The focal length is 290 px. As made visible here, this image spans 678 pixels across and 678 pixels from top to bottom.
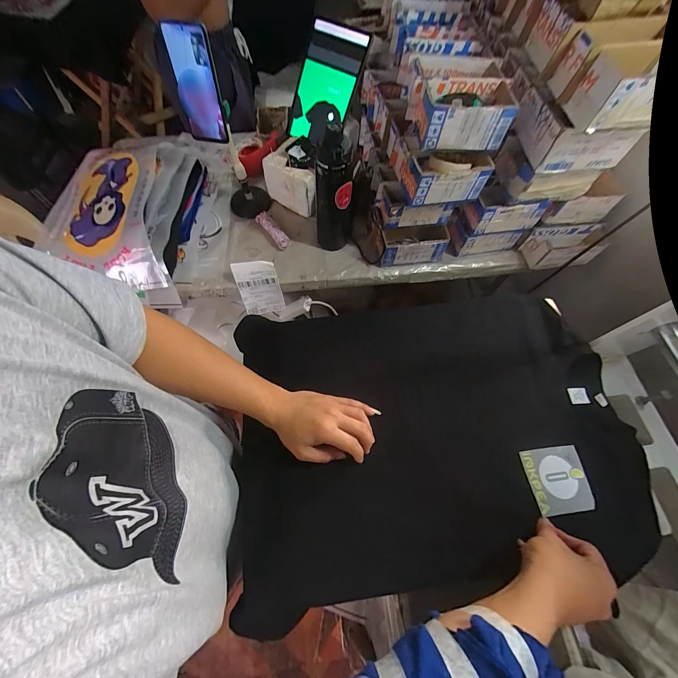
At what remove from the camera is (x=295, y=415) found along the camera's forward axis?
40.2cm

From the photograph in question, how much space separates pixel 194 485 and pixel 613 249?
999 millimetres

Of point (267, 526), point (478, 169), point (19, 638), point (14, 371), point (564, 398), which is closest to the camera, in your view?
point (19, 638)

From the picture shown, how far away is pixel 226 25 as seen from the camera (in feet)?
2.882

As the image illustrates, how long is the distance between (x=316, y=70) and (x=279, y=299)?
57.0 centimetres

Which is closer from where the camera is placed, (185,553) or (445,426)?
(185,553)

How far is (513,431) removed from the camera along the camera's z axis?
0.450m

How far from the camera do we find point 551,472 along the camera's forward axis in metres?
0.430

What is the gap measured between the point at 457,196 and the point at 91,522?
71.1cm

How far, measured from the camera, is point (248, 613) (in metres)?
0.377

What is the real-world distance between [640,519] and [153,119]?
9.097 ft

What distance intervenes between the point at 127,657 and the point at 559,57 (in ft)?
2.847

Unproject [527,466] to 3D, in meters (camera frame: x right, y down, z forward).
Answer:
(0.277, 0.187, 0.432)

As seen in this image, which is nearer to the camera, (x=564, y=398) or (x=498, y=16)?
(x=564, y=398)

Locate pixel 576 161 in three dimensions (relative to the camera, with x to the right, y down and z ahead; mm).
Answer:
(432, -322, 534)

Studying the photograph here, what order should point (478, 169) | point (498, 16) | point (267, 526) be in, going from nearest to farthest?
point (267, 526)
point (478, 169)
point (498, 16)

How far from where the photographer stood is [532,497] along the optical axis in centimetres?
41.5

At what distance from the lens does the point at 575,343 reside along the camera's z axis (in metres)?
0.516

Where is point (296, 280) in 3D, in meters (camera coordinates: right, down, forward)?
(-0.106, -0.145, 0.731)

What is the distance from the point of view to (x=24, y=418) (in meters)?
0.168

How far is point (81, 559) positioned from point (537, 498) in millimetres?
501

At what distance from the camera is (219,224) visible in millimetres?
820
